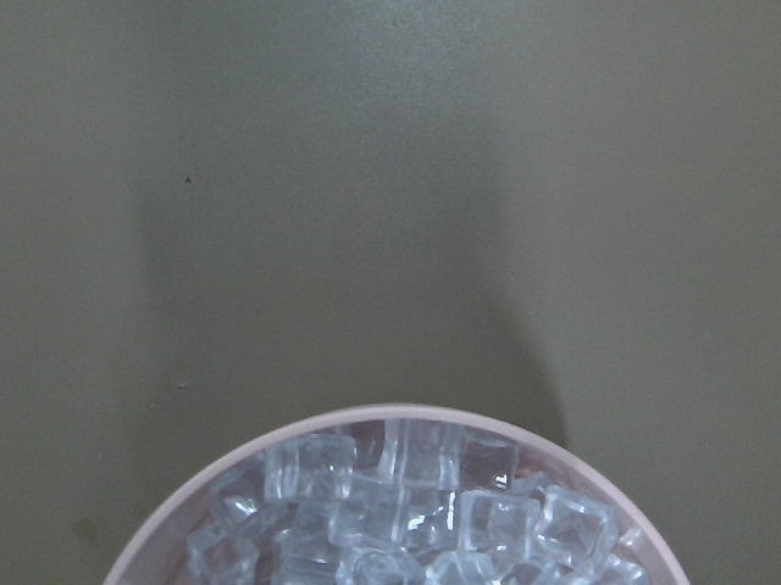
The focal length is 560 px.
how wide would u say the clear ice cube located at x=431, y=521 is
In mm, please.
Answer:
19 mm
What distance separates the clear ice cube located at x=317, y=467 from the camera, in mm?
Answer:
186 mm
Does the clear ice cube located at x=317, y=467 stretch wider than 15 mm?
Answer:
yes
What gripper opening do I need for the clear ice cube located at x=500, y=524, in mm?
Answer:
26 mm
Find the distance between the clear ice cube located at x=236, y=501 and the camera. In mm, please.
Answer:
192 mm
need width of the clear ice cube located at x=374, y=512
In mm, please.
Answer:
25 mm
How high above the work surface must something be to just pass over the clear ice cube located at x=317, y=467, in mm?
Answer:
87 mm
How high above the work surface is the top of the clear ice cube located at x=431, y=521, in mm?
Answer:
68 mm
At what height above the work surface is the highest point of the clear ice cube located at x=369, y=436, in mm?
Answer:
84 mm
